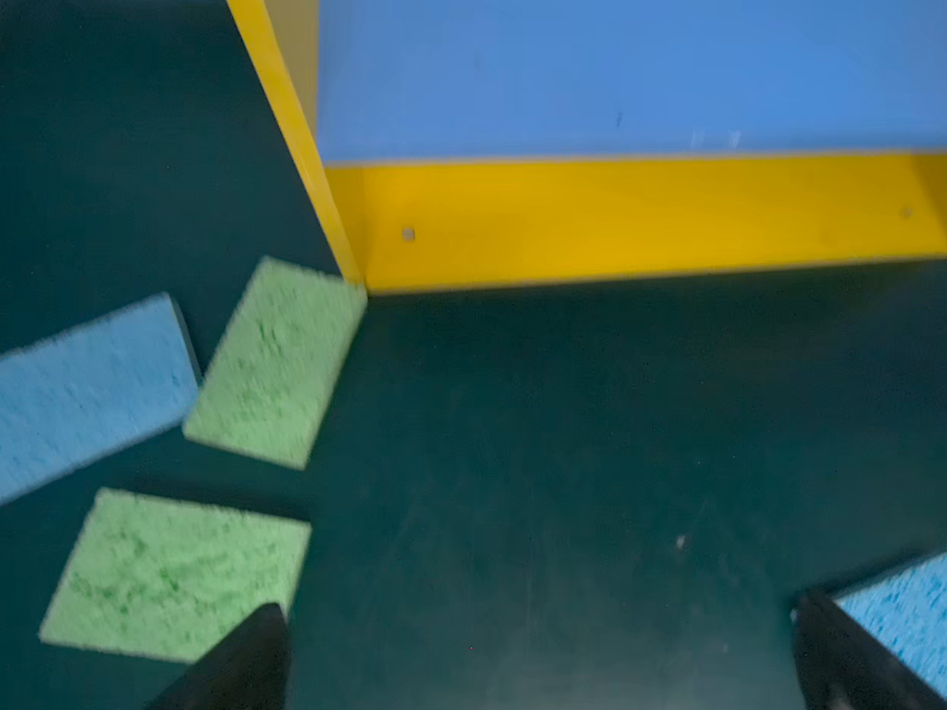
Sweeping your eyes across this photo in one direction, from which side, right or left, should you start so that the blue sponge located at x=58, y=402 is seen before the outer green sponge located at x=276, y=364?
Left.

Should a person facing the camera turn right to look at the outer green sponge located at x=276, y=364?
Yes.

